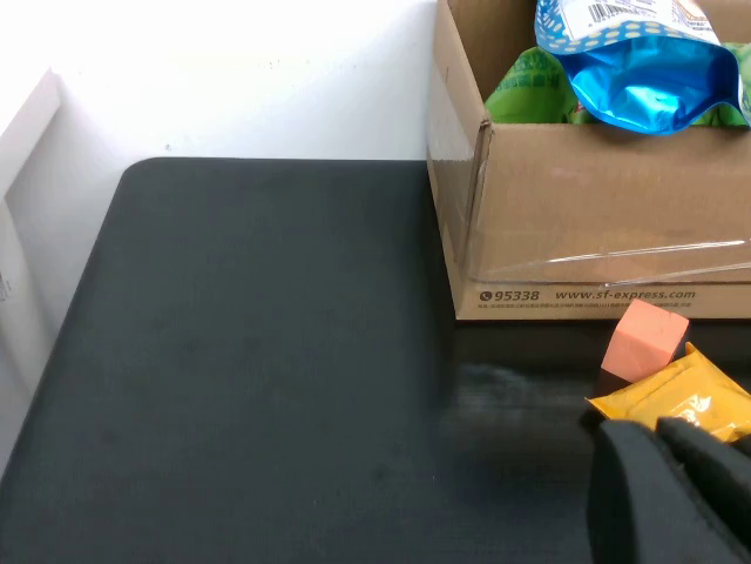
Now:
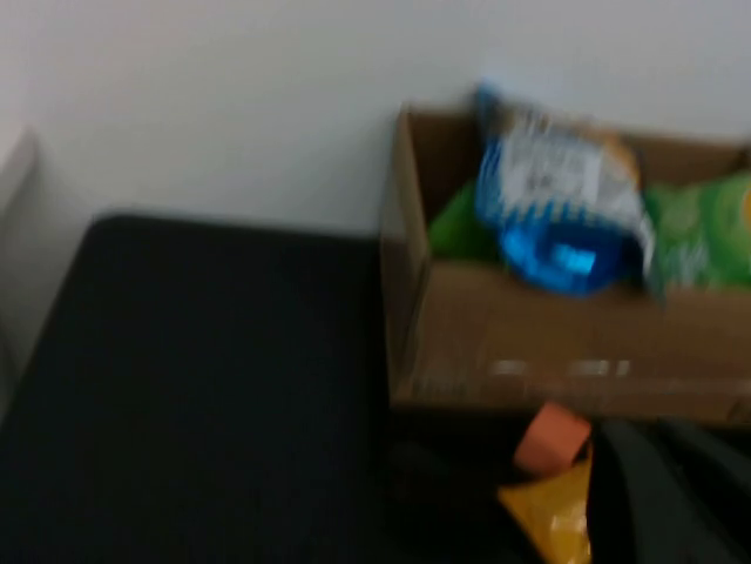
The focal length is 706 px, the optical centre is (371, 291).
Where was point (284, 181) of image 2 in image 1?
[319, 106]
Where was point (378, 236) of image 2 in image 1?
[426, 158]
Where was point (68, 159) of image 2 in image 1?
[94, 105]
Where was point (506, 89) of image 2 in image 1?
out of view
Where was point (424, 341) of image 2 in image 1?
[488, 229]
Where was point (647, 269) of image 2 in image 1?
[740, 101]
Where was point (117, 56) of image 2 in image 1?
out of view
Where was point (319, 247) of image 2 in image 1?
[362, 175]
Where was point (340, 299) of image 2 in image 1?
[390, 221]
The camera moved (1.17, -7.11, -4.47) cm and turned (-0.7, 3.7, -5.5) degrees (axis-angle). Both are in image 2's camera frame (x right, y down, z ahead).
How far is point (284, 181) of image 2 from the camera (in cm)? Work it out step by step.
In image 1: (319, 106)
Lens distortion: small
Without the rotation = (319, 106) rotated by (0.7, -3.7, 5.5) degrees = (291, 89)
Disparity in y = 89 − 181 = -92 px
Pixels from centre = 89 − 291 = -202 px
Depth = (focal length × move down − pixels from centre × move ahead) ÷ disparity = (706 × (-7.11) − (-202) × (-4.47)) ÷ (-92) = (-5019.66 − 902.94) ÷ (-92) = -5922.6 ÷ (-92) = 64.4 cm
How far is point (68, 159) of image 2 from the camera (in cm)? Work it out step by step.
In image 1: (94, 105)
Lens distortion: small
Without the rotation = (94, 105) rotated by (0.7, -3.7, 5.5) degrees = (59, 62)
Disparity in y = 62 − 159 = -97 px
Pixels from centre = 62 − 291 = -229 px
Depth = (focal length × move down − pixels from centre × move ahead) ÷ disparity = (706 × (-7.11) − (-229) × (-4.47)) ÷ (-97) = (-5019.66 − 1023.63) ÷ (-97) = -6043.29 ÷ (-97) = 62.3 cm
